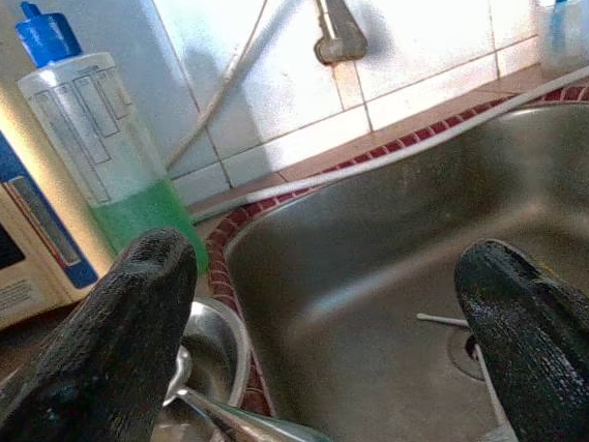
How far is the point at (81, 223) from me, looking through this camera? Approx. 0.289 m.
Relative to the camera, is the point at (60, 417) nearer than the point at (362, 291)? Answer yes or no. Yes.
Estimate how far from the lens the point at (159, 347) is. Approx. 0.078 m.
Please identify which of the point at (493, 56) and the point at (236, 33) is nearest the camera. The point at (236, 33).
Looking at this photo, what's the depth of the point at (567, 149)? Approx. 0.436 m.
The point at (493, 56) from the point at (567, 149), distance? Approx. 0.170 m.
